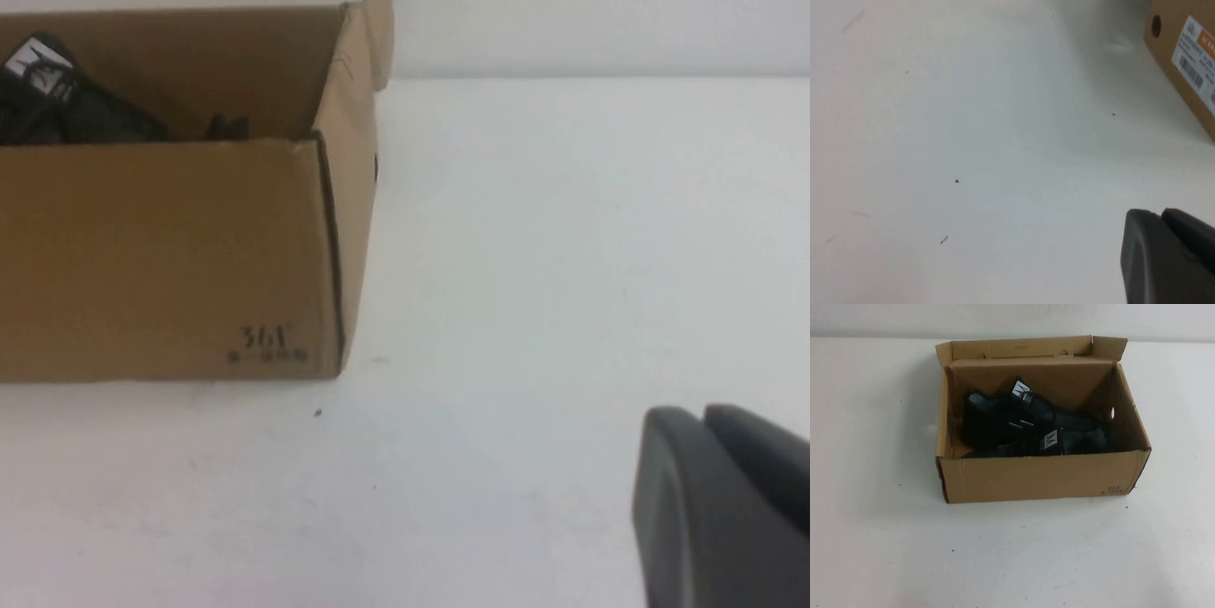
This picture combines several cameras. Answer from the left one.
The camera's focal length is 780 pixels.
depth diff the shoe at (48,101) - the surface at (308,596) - 16.9 cm.
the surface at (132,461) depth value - 32.8 cm.
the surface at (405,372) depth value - 37.5 cm.
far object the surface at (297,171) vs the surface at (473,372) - The surface at (473,372).
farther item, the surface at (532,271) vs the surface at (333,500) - The surface at (532,271).
